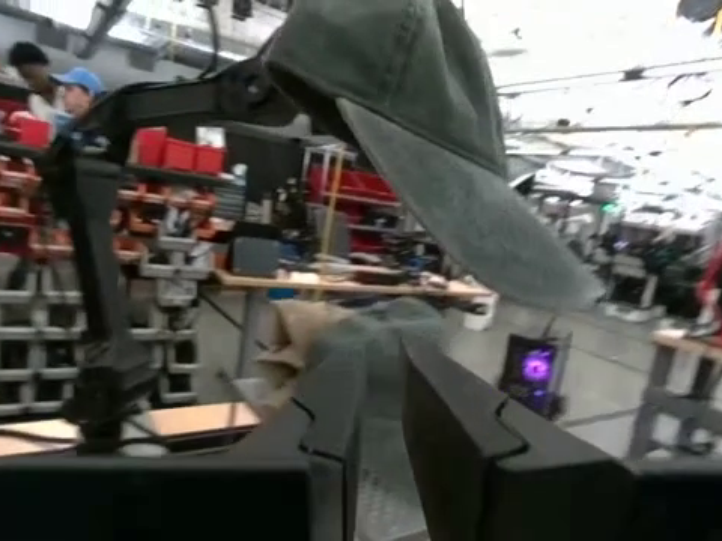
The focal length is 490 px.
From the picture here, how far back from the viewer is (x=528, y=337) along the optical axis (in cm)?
262.8

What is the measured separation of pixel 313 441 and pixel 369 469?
430 mm

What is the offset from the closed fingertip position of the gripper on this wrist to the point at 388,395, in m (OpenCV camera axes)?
(0.020, 0.093, 0.323)

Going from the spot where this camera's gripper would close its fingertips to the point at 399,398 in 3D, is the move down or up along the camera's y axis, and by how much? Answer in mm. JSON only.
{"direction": "down", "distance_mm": 95}

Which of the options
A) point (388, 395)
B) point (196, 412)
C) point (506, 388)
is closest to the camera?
point (388, 395)

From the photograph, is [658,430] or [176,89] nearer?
[176,89]

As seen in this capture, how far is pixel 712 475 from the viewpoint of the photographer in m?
0.035

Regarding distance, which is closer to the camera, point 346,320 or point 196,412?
point 346,320

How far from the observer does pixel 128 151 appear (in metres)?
0.559

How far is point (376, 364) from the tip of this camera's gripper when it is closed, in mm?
344

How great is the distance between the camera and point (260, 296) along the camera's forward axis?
273.1 centimetres

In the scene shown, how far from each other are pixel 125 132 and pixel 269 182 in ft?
15.624

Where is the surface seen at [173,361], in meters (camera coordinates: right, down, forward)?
(-0.893, 0.433, 2.243)

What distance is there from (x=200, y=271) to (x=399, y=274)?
1.305 meters

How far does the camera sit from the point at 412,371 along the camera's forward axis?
90 millimetres

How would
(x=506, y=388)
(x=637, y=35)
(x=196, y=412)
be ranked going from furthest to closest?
(x=637, y=35)
(x=506, y=388)
(x=196, y=412)

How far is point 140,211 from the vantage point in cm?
212.1

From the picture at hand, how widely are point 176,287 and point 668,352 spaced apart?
2438 mm

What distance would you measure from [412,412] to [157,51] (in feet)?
18.826

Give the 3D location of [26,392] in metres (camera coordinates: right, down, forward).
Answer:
(-1.399, 0.513, 1.917)

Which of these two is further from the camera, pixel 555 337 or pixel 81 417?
pixel 555 337

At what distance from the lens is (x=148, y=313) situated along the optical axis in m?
2.206

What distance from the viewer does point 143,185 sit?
2114 millimetres

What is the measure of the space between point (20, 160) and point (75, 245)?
187.9 cm

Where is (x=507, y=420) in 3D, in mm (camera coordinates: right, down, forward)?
(20, 21, 68)

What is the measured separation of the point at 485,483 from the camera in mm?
61

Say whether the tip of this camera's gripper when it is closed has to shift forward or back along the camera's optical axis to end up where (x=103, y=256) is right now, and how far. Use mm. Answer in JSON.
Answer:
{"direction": "forward", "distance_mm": 443}
